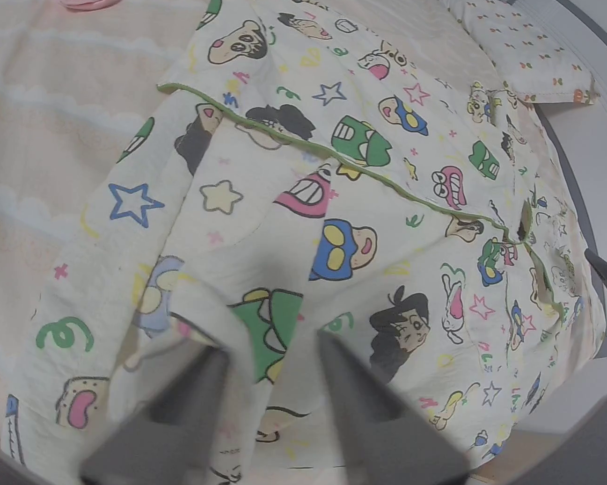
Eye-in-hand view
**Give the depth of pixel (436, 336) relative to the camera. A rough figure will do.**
Estimated at 16 cm.

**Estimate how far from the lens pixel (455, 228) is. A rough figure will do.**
Somewhere near 19 cm.

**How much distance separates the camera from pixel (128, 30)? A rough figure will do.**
Around 12 cm.

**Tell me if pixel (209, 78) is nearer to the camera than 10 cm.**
No.

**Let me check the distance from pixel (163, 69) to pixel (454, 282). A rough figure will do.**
27 cm or so.

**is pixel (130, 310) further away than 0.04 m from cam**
Yes.

